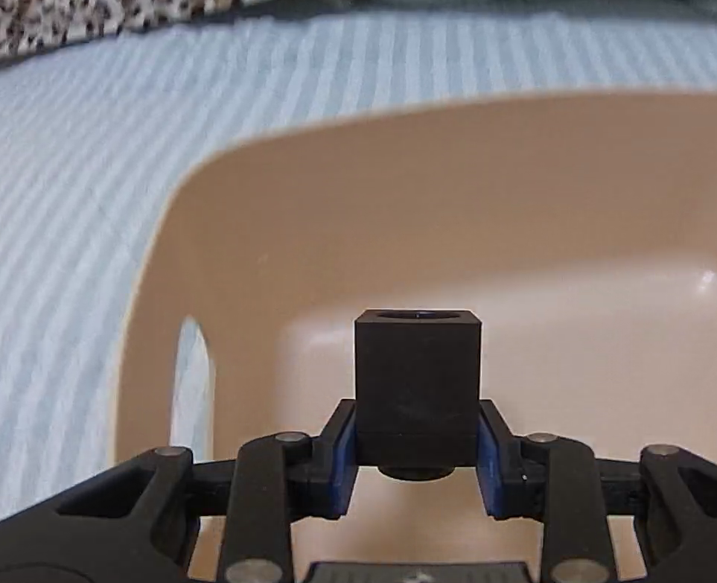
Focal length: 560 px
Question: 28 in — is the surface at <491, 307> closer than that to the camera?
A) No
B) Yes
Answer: B) Yes

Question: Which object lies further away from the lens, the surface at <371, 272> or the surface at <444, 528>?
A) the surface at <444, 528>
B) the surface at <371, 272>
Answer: B) the surface at <371, 272>

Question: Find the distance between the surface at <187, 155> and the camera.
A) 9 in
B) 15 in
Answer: B) 15 in

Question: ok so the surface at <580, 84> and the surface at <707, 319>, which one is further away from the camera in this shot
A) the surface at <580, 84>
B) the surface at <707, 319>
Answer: A) the surface at <580, 84>

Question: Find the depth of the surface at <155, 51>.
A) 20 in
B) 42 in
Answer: A) 20 in

